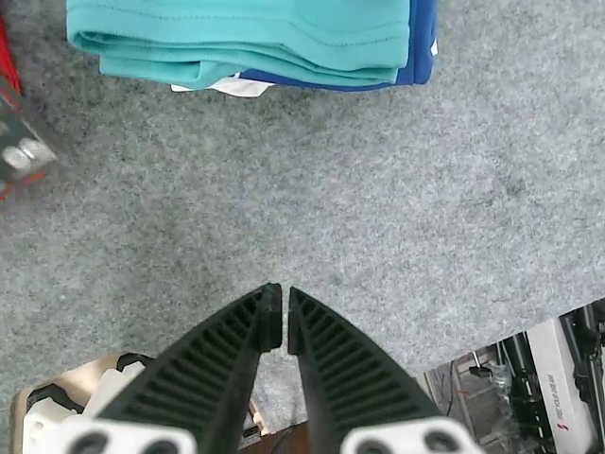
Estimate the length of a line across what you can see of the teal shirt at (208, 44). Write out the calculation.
True size ≈ 14.0 cm
Edge pixels: (73, 44), (407, 44)
Apparent size = 407 − 73 = 334 px
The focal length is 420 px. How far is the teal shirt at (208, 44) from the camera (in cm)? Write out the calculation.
Distance = focal length × true size ÷ apparent size = 420 × 14.0 ÷ 334 = 17.6 cm
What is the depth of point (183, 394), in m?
0.086
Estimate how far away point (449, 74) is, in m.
0.257
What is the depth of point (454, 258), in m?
0.283
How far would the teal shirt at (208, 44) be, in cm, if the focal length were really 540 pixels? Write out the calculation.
Distance = focal length × true size ÷ apparent size = 540 × 14.0 ÷ 334 = 22.6 cm
